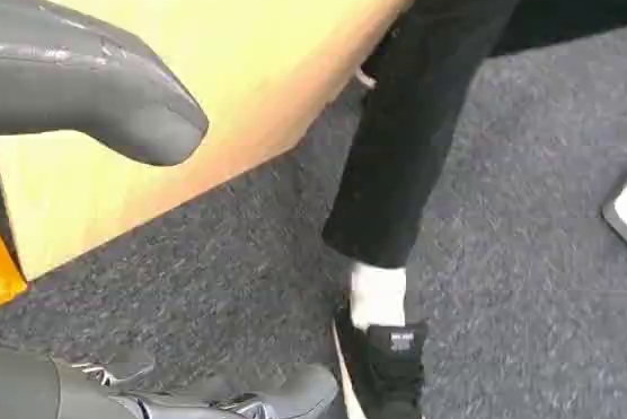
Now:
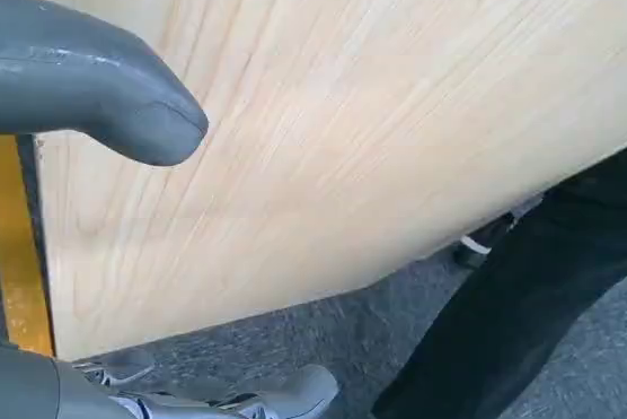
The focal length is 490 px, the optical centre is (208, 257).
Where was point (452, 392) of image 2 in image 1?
[382, 193]
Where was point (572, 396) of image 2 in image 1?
[491, 200]
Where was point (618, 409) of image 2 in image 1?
[530, 201]
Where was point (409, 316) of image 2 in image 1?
[337, 165]
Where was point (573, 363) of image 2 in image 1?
[486, 172]
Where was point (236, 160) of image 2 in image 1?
out of view
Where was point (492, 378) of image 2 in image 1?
[411, 168]
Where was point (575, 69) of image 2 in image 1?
out of view
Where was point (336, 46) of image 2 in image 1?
out of view
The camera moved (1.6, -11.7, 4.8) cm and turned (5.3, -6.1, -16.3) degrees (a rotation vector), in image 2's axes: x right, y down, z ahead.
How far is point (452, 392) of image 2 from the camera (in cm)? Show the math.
Same point in image 1: (382, 193)
Lens distortion: small
Without the rotation = (382, 193) rotated by (-5.3, 6.1, 16.3) degrees = (447, 297)
Parallax in y = 297 − 392 = -95 px
Pixels from centre = 297 − 257 = 40 px
Depth = (focal length × move down − pixels from centre × move ahead) ÷ parallax = (490 × (-11.7) − 40 × 4.8) ÷ (-95) = (-5733 − 192) ÷ (-95) = -5925 ÷ (-95) = 62.4 cm
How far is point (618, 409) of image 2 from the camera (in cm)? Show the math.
Same point in image 1: (530, 201)
Lens distortion: small
Without the rotation = (530, 201) rotated by (-5.3, 6.1, 16.3) degrees = (607, 351)
Parallax in y = 351 − 409 = -58 px
Pixels from centre = 351 − 257 = 94 px
Depth = (focal length × move down − pixels from centre × move ahead) ÷ parallax = (490 × (-11.7) − 94 × 4.8) ÷ (-58) = (-5733 − 451.2) ÷ (-58) = -6184.2 ÷ (-58) = 106.6 cm
